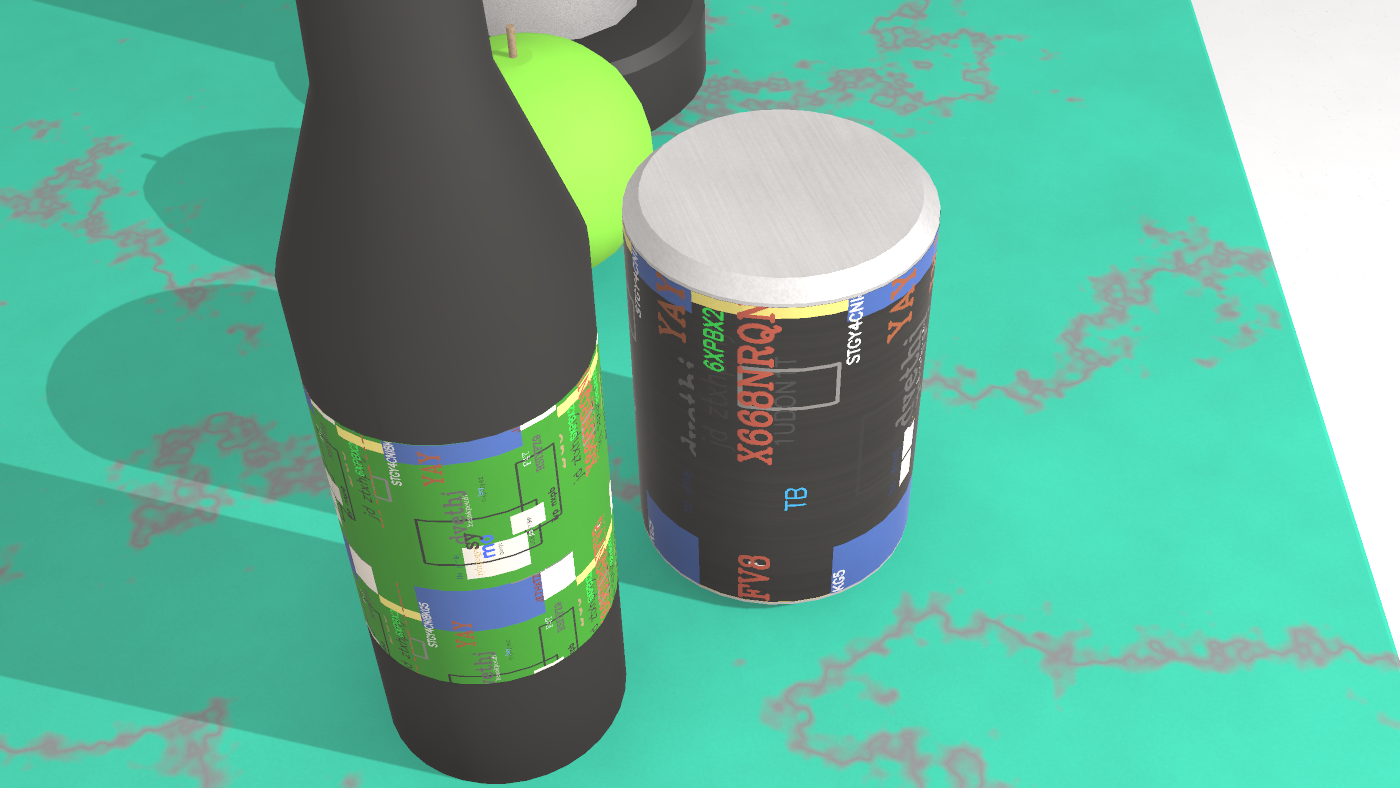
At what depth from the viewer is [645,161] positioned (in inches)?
14.49

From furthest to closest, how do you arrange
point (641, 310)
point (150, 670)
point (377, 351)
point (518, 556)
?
point (150, 670) → point (641, 310) → point (518, 556) → point (377, 351)

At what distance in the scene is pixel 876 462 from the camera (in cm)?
37.8

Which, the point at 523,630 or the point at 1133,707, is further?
the point at 1133,707

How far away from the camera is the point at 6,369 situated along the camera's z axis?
481 mm

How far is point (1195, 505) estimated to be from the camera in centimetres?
43.0

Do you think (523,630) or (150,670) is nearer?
(523,630)

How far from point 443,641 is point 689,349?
0.277ft

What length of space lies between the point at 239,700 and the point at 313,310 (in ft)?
0.49

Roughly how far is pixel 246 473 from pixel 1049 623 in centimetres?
23.0

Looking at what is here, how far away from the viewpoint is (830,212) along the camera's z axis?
0.35m

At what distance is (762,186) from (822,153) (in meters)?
0.02

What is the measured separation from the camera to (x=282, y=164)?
1.835ft

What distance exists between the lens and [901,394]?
0.37 metres

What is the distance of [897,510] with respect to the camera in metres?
0.40

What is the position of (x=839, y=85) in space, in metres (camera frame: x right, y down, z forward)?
(0.053, -0.118, 0.591)

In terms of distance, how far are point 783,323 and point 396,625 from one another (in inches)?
4.20

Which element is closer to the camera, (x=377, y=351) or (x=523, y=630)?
(x=377, y=351)

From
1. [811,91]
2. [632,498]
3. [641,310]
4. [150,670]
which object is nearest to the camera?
[641,310]

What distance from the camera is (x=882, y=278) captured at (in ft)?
1.10

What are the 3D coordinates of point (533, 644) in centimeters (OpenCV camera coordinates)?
(-3.6, 5.5, 33.7)

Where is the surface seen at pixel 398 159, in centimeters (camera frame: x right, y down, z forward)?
(-5.1, -4.0, 26.0)

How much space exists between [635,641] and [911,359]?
10.4 centimetres
